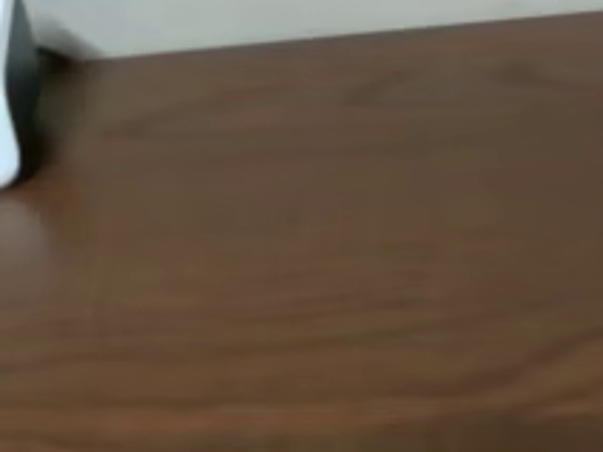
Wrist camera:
point x=41, y=328 distance from point x=342, y=55 (cm): 27.8
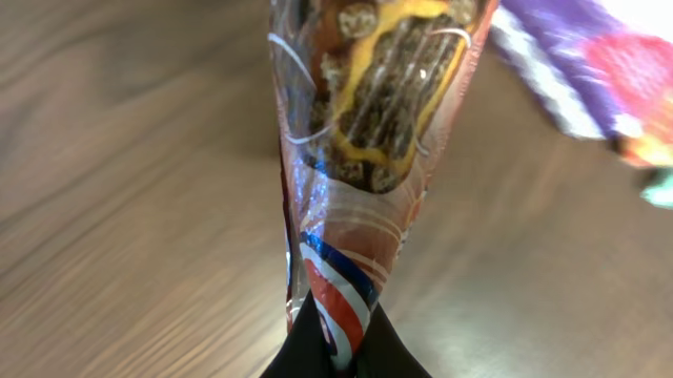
point x=313, y=320 distance from point x=252, y=246 (cm): 18.2
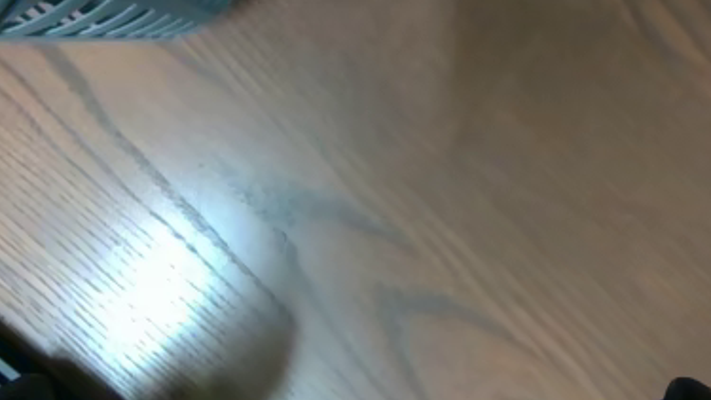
point x=438, y=19 distance from point x=262, y=304 (cm): 20.1
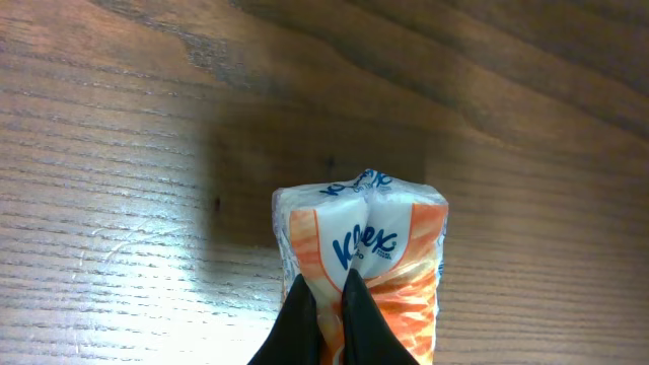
point x=195, y=165 distance from point x=116, y=81 (cm): 3.3
